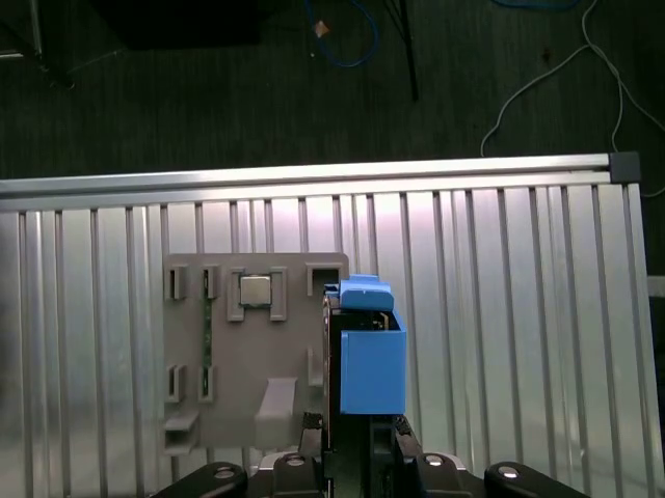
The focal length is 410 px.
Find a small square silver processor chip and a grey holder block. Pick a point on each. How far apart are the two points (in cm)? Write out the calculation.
Small square silver processor chip: pixel (255, 285), depth ~ 44.6 cm
Grey holder block: pixel (273, 420), depth ~ 32.2 cm
Difference in the image plane ~ 10.4 cm
Depth difference = 44.6 - 32.2 = 12.4 cm
Total distance = sqrt(difference in the image plane**2 + depth difference**2) = sqrt(10.4**2 + 12.4**2) = 16.2 cm
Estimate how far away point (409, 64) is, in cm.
130.6
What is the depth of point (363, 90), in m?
1.317
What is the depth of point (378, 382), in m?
0.115
